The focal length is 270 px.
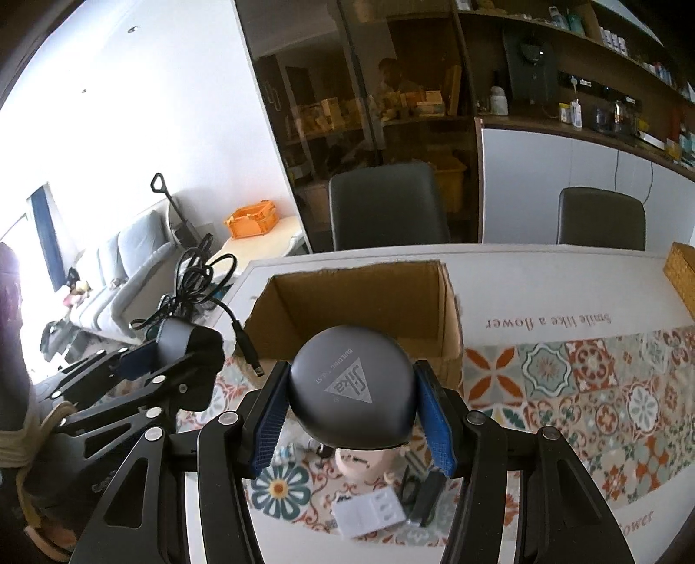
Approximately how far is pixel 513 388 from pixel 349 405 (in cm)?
33.0

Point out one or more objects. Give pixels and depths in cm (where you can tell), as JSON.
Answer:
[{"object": "patterned table", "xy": [607, 382]}, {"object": "pink cup", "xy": [364, 464], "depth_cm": 26.0}, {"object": "grey rounded case", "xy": [351, 391], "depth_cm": 9.7}, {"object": "open cardboard box", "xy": [447, 304]}]

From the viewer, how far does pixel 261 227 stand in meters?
1.49

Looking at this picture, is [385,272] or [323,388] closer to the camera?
[323,388]

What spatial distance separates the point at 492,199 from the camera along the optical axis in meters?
0.89

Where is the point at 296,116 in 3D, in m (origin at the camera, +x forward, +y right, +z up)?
(0.978, -0.248, 0.813)

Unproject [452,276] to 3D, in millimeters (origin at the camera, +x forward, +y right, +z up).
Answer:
(518, 205, 45)

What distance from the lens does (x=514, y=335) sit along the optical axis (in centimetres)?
37.9

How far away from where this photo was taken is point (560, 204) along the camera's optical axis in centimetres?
48.3

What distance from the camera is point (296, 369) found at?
0.346ft

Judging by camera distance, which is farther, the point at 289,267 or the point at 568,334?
the point at 289,267

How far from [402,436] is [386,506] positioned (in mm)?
227

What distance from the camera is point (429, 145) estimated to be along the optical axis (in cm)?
100.7

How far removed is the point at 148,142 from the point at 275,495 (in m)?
2.35

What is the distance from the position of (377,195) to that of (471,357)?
0.67 metres

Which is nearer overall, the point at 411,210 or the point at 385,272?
the point at 385,272

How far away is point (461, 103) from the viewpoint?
2.538 feet

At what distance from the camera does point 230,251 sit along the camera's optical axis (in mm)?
1463
